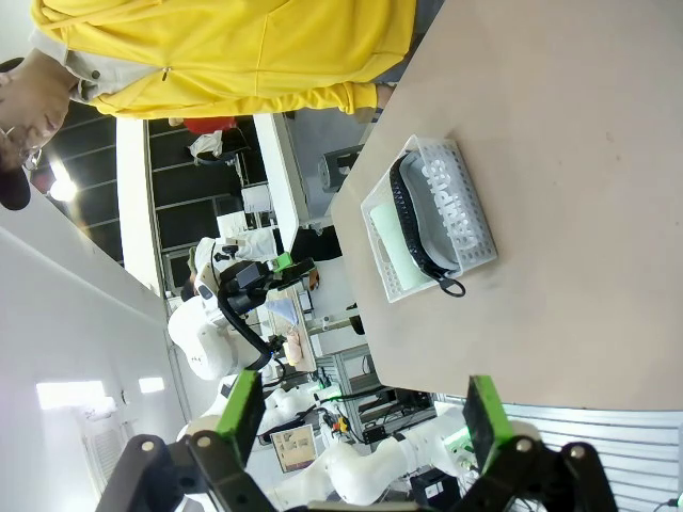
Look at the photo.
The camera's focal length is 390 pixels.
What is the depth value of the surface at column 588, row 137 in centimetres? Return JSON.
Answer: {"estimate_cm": 32.7}
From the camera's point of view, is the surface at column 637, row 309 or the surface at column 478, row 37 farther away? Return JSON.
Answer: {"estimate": "surface at column 478, row 37"}
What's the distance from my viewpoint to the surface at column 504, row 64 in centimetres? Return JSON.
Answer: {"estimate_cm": 41.2}
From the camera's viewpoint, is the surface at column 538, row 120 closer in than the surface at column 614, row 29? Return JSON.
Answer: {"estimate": false}
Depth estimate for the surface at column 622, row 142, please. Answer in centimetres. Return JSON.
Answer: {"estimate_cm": 28.9}
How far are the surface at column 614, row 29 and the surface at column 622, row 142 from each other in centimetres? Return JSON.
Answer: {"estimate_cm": 11.3}
